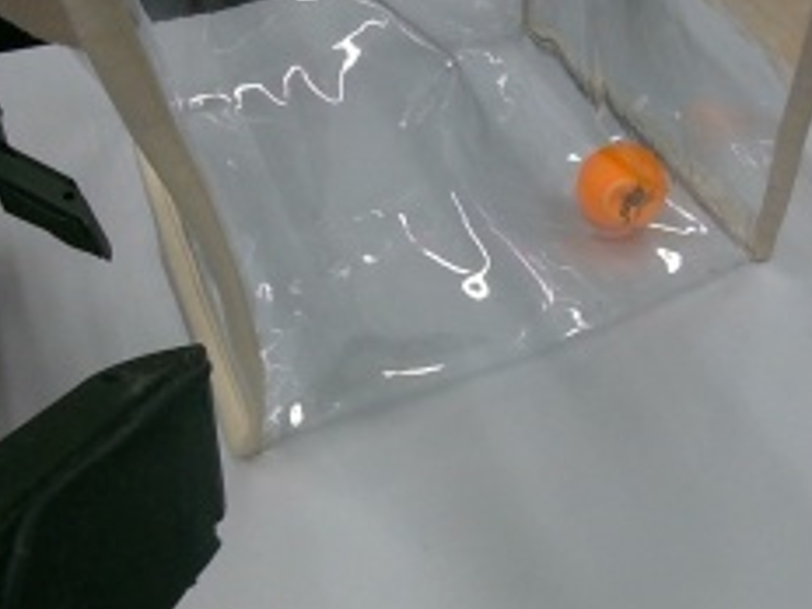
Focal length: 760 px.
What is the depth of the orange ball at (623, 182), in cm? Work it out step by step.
Actual size: about 4.2 cm
Edges: (623, 141), (623, 232)
Size in the image = 232 - 141 = 91 px
Distance from the camera = focal length * actual size / size in the image = 760 * 4.2 / 91 = 35.1 cm
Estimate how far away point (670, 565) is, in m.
0.269
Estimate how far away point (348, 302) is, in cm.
32.5
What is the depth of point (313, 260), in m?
0.337
